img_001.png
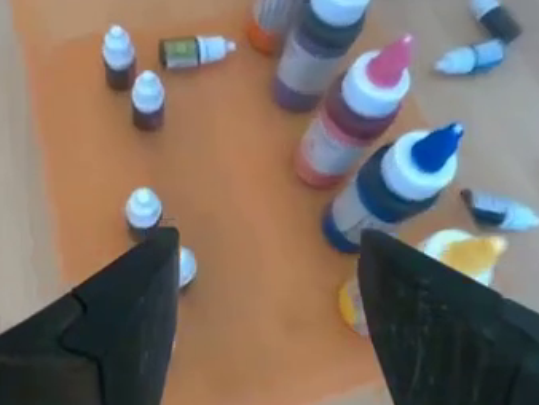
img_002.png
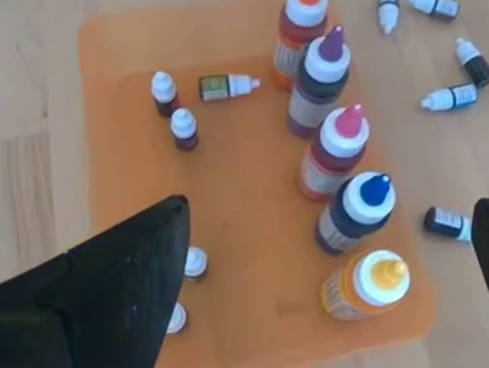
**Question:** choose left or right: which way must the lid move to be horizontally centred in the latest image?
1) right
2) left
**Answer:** 2)

